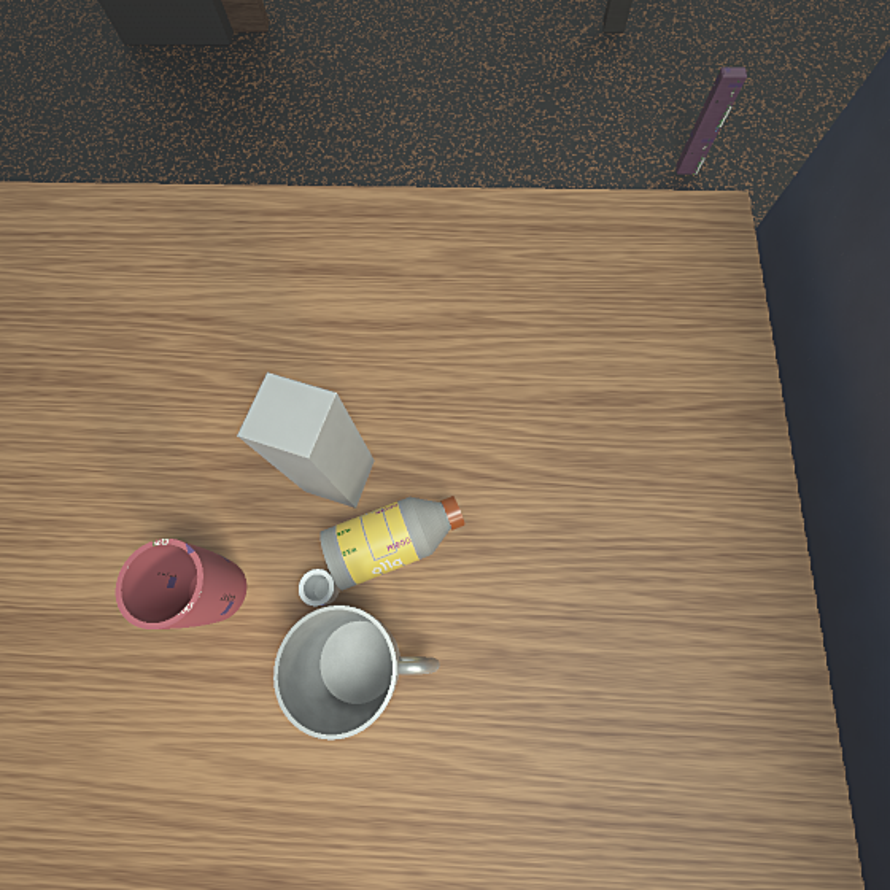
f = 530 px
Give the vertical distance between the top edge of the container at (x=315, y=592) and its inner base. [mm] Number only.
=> 29
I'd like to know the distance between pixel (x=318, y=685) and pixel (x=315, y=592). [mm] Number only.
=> 84
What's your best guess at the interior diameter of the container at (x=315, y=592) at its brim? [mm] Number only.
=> 24
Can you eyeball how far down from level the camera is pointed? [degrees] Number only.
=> 71
